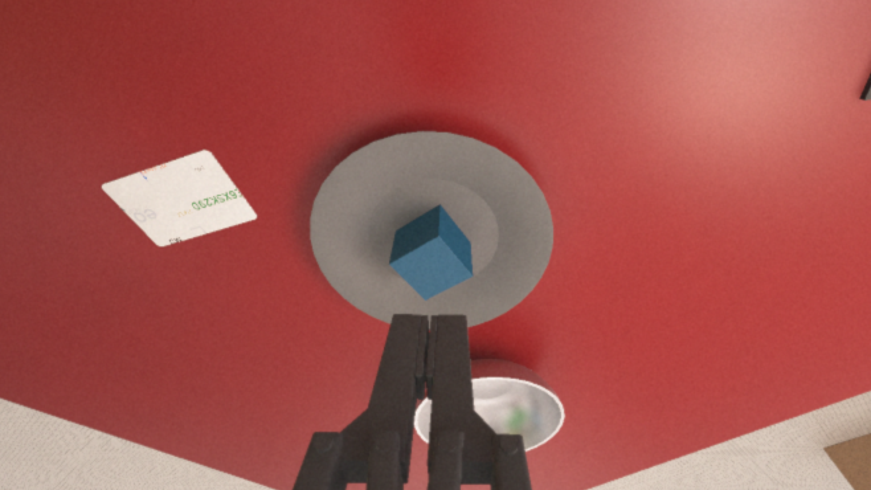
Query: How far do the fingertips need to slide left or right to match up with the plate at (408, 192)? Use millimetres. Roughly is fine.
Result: 26 to the left
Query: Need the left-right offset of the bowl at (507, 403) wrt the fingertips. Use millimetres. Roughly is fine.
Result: 61 to the right
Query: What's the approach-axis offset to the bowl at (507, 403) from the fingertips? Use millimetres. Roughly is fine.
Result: 142
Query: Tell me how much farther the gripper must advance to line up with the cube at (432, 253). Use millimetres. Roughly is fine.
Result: 104
